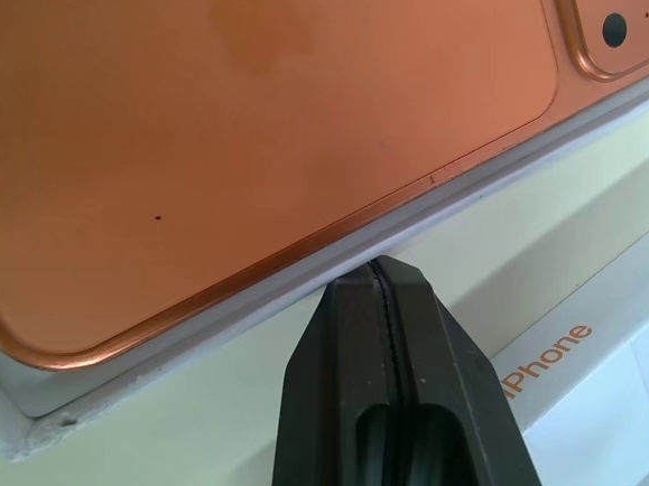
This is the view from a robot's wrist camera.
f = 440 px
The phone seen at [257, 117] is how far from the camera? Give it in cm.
Maybe 7.8 centimeters.
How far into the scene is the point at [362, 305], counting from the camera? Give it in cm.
The point at [362, 305] sits about 7.2 centimeters away.
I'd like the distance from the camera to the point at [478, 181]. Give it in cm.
Around 9.4 centimeters.
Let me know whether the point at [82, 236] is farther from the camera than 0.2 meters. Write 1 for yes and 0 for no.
0
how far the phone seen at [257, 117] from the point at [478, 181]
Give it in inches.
Roughly 1.9 inches in a straight line.
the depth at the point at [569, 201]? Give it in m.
About 0.123 meters from the camera.
